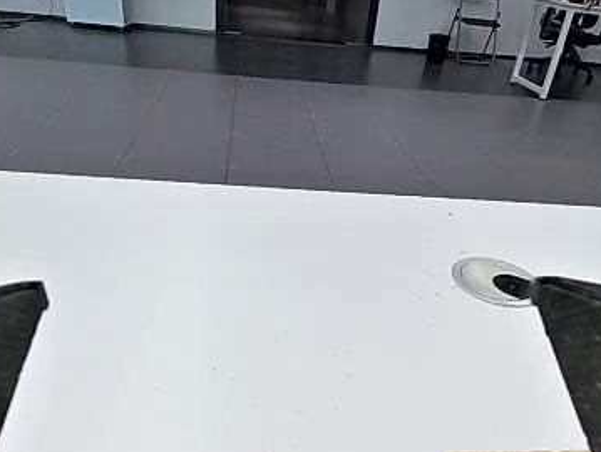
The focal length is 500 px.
Judging by depth only, is pixel x=431, y=380 nearer to the viewer than pixel x=441, y=298? Write 1 for yes and 0 for no. 1
As seen in the photo, which lies farther from the camera: pixel x=312, y=342 or pixel x=293, y=268? Pixel x=293, y=268.
Can you tell me which is farther away, pixel x=101, y=193 or pixel x=250, y=382? Pixel x=101, y=193.
Where along the depth axis is pixel x=198, y=320, counting from the camera, in metres? 0.30 m.
how far pixel x=312, y=342 from pixel x=431, y=380
Report lengths in metres. 0.07 m.
How much distance lies between pixel x=198, y=320 and pixel x=101, y=193, point to point, in metres? 0.19 m.
distance from pixel x=250, y=382 to pixel x=293, y=268, in metres? 0.12 m.
